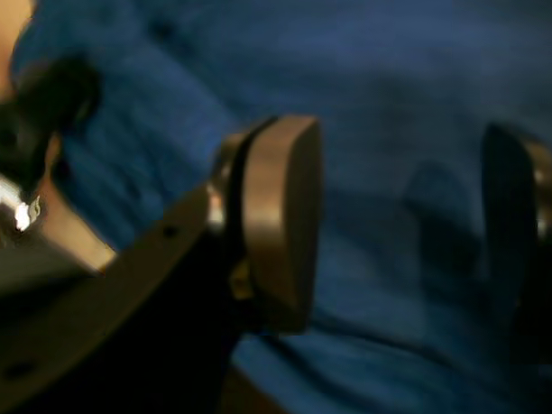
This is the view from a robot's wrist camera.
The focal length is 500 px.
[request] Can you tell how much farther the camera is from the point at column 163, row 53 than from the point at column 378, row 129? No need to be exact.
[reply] 0.09 metres.
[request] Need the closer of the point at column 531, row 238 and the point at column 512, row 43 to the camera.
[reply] The point at column 531, row 238.
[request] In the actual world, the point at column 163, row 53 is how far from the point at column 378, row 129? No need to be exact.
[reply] 0.14 metres.
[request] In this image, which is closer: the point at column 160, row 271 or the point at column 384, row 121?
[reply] The point at column 160, row 271.
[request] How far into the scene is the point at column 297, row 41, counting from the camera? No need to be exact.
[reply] 0.21 metres.
